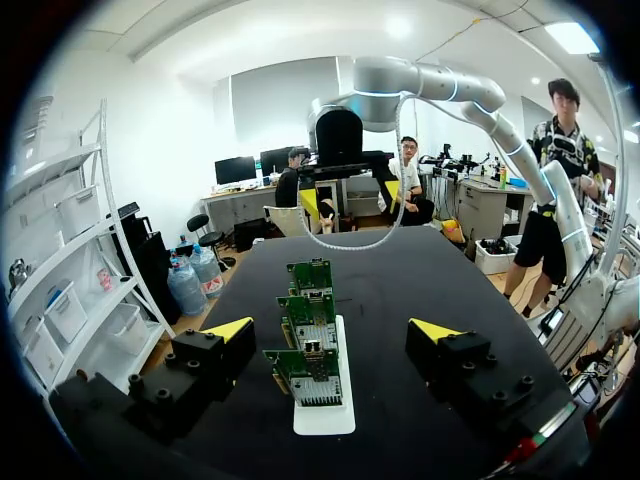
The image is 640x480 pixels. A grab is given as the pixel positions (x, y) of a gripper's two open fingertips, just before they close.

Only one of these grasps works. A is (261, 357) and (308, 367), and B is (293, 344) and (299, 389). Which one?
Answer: B

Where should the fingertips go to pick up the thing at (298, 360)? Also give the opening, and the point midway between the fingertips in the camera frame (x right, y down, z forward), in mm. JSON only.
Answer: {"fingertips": [[258, 360], [349, 364]], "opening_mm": 84, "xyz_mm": [-25, 106, 165]}

